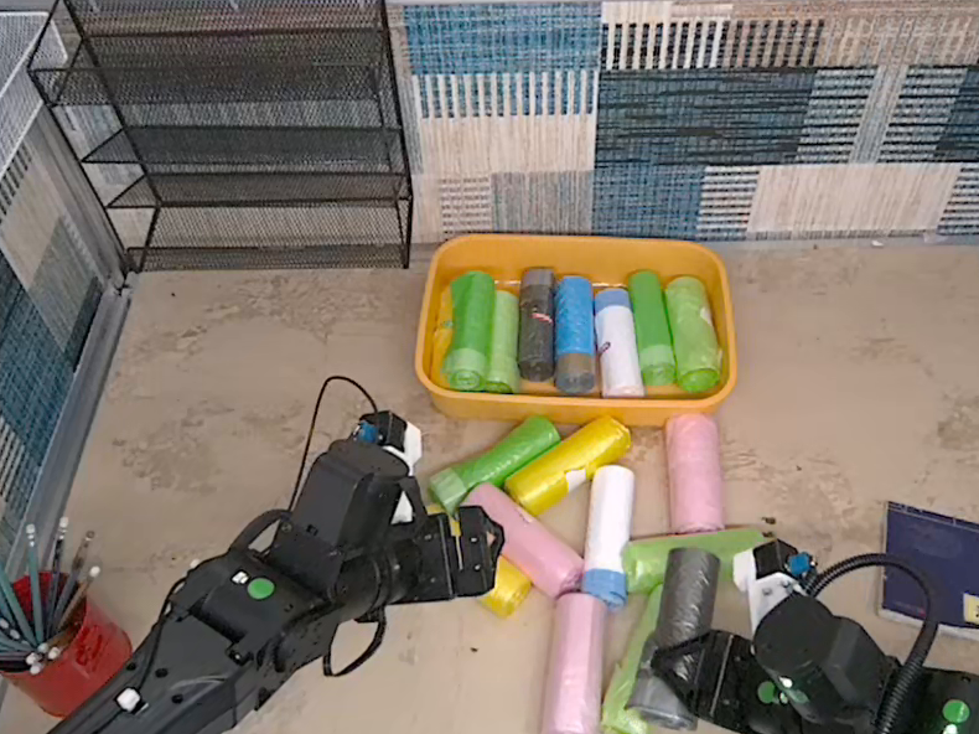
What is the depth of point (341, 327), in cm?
115.9
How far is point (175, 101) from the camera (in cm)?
108.3
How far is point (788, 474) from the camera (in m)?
1.028
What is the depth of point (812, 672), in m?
0.592
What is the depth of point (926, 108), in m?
1.118
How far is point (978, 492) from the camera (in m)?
1.003
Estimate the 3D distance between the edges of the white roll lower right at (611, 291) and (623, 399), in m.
0.144
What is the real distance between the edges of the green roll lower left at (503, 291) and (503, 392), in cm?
13.3
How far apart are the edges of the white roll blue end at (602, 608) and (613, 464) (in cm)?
14.9
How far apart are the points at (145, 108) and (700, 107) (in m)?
0.652
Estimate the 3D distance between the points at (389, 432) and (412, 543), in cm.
8.6
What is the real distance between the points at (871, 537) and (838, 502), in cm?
5.0
